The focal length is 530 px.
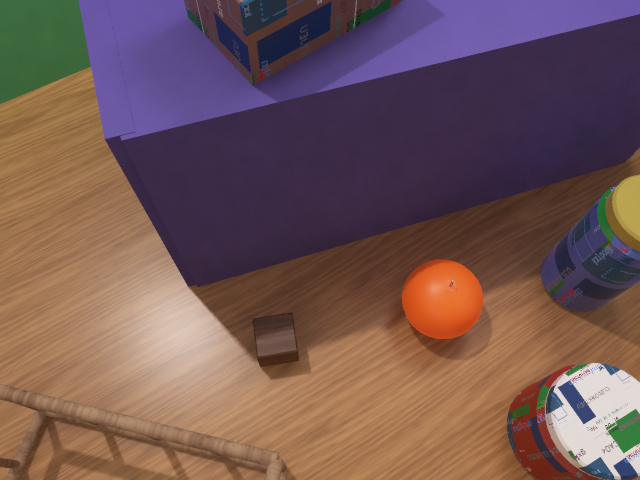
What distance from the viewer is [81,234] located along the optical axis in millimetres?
549

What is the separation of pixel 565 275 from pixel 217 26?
36.7cm

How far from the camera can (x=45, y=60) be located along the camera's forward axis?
86.7 centimetres

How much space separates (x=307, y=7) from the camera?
1.021 feet

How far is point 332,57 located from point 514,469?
370mm

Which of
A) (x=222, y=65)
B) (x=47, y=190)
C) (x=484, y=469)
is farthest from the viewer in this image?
(x=47, y=190)

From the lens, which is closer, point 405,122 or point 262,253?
point 405,122

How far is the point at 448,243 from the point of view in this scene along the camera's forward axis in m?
0.55

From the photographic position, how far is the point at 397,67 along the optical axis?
1.120 feet

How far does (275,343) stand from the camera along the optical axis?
46.6 centimetres

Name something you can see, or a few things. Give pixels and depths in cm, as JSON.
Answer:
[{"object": "cube", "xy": [275, 339], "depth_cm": 46.7}]

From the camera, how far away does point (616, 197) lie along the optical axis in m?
0.41

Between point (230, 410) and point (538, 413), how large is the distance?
0.841ft

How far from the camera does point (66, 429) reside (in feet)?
1.53

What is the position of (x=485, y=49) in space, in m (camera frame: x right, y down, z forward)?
(0.108, -0.125, 0.350)

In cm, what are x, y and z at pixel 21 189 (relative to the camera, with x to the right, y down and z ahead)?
(-32.0, -5.4, 57.2)

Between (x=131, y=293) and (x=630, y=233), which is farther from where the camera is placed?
(x=131, y=293)

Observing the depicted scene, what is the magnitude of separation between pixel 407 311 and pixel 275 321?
4.66 inches
